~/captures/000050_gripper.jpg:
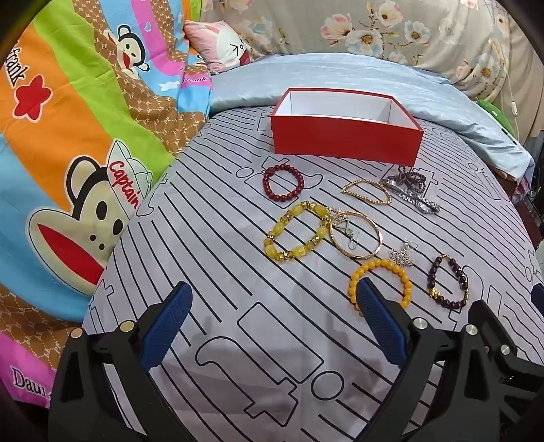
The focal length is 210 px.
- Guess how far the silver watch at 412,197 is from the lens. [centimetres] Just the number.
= 22.9
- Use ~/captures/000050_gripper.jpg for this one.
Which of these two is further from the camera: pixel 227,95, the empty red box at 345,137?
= pixel 227,95
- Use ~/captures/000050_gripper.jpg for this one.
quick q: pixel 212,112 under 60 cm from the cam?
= Yes.
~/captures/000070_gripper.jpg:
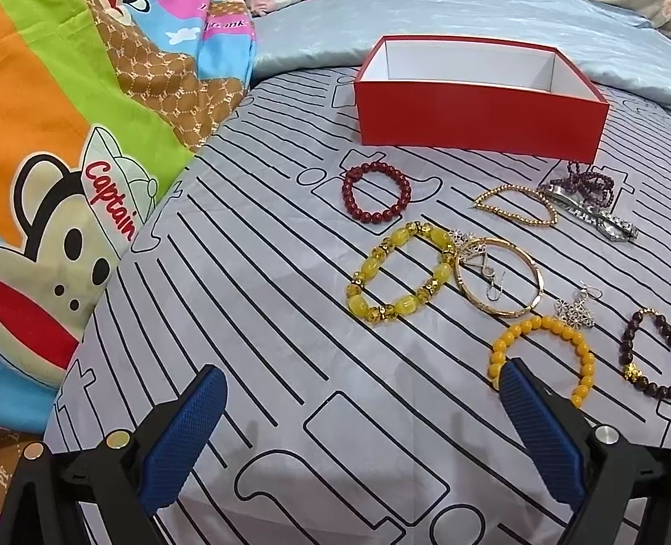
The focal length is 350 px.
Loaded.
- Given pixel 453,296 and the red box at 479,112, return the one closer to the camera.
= pixel 453,296
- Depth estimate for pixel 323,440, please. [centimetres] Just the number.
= 16.2
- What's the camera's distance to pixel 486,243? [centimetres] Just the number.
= 22.1
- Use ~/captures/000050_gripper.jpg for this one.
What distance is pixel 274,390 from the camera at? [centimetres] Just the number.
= 12.2
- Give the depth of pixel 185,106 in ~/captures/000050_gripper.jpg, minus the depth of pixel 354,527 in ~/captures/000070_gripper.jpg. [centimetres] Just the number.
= 32.9
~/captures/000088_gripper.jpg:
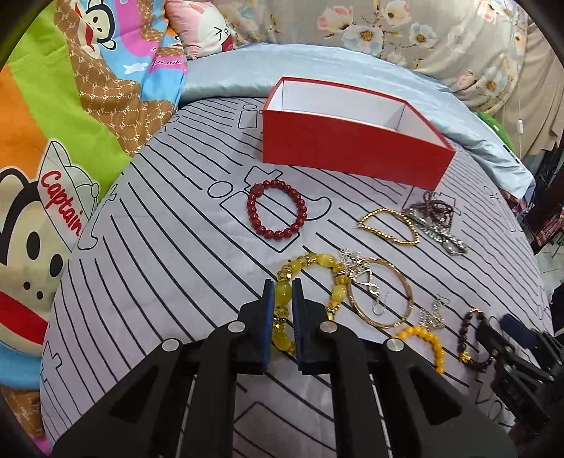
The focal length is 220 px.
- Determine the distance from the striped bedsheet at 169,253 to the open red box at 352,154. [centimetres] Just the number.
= 20.5
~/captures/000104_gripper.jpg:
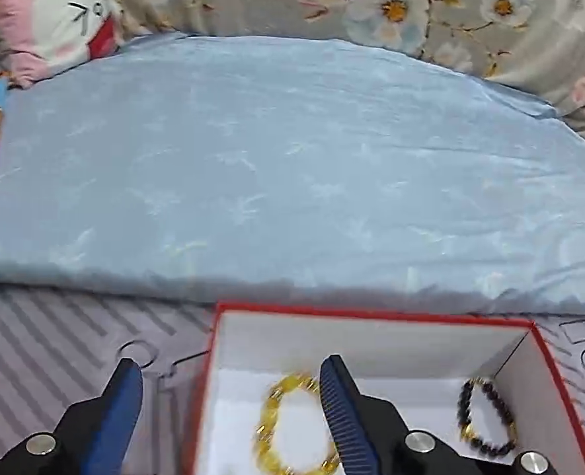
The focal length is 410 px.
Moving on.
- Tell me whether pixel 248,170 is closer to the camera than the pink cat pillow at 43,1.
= Yes.
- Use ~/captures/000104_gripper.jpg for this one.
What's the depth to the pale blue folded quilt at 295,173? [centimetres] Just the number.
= 43.1
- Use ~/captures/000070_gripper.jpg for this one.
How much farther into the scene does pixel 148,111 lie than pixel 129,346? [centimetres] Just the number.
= 14.3
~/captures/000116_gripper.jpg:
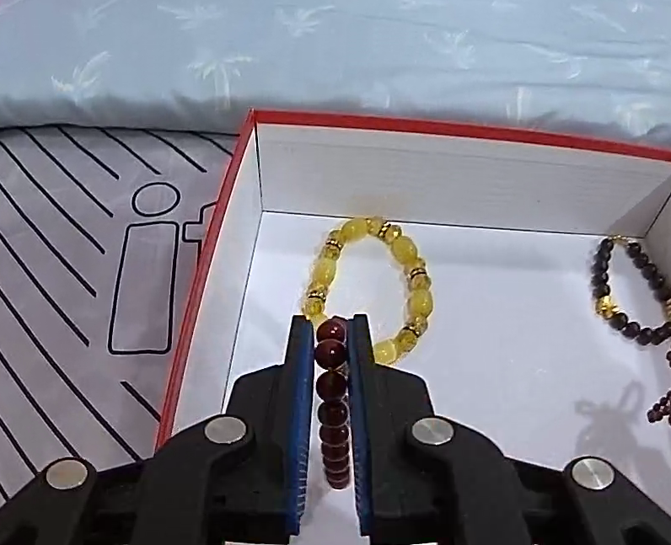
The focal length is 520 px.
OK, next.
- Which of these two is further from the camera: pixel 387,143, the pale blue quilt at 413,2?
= pale blue quilt at 413,2
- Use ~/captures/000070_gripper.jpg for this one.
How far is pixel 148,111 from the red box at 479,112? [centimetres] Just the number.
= 37.5
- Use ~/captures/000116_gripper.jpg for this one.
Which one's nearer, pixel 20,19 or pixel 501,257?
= pixel 501,257
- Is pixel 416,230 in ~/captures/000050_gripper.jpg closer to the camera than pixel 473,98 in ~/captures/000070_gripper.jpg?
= Yes.
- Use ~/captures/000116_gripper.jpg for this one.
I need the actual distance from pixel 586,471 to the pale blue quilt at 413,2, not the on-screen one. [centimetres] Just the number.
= 36.9
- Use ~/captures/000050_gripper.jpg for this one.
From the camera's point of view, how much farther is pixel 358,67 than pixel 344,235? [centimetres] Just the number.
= 50.7
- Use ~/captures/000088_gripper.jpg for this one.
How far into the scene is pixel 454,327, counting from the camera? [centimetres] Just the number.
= 13.0
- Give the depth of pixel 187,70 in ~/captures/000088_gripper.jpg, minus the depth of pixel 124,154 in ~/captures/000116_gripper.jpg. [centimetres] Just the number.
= 18.0
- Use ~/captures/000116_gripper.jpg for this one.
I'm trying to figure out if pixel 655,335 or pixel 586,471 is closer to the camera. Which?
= pixel 586,471
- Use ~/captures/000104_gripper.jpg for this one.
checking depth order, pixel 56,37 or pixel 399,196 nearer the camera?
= pixel 399,196
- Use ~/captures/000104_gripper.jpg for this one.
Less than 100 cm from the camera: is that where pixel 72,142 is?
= Yes.
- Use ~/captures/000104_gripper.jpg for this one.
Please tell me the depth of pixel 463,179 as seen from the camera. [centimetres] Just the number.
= 50.4
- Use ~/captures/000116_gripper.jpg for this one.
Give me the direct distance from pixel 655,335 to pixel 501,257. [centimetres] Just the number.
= 9.2
